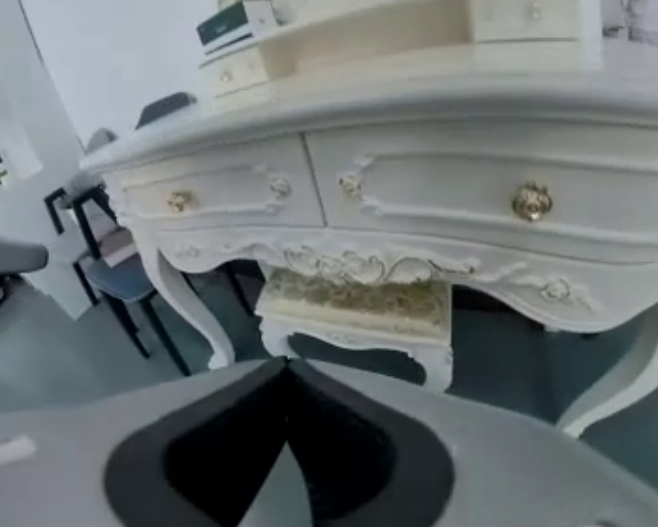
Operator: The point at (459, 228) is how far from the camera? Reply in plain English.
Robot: Measured from the camera, the point at (459, 228) is 0.260 meters away.
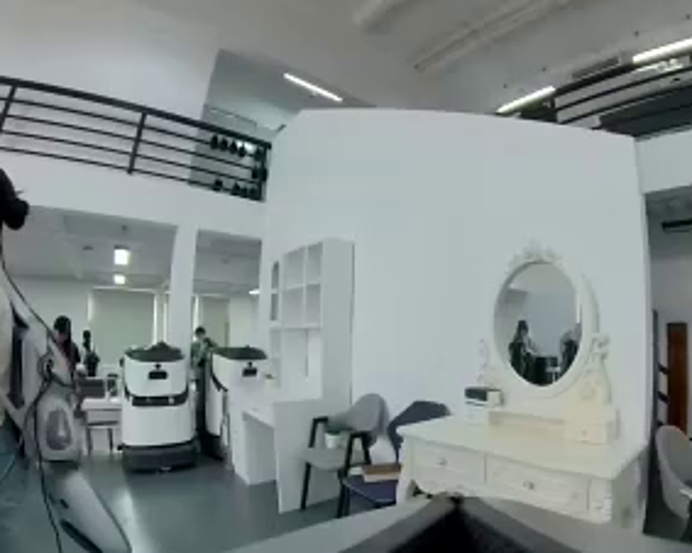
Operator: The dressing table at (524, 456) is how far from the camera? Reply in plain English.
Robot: Measured from the camera, the dressing table at (524, 456) is 1.040 meters away.
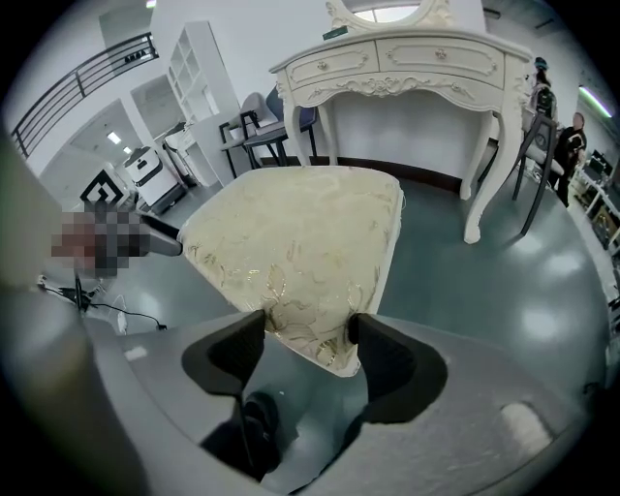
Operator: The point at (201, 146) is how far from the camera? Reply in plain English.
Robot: Measured from the camera, the point at (201, 146) is 1.039 meters away.
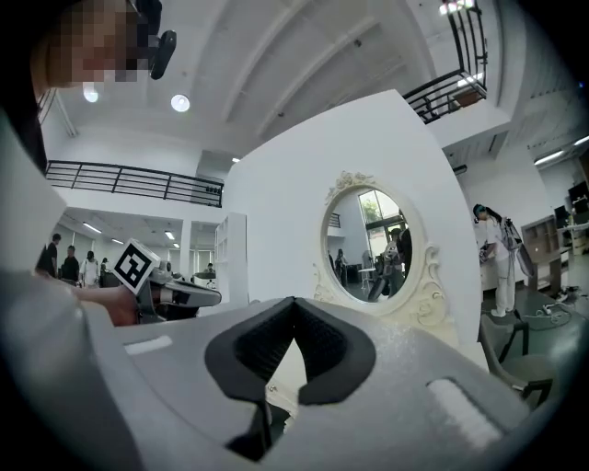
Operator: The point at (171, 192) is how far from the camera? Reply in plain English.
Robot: Measured from the camera, the point at (171, 192) is 2.742 meters away.
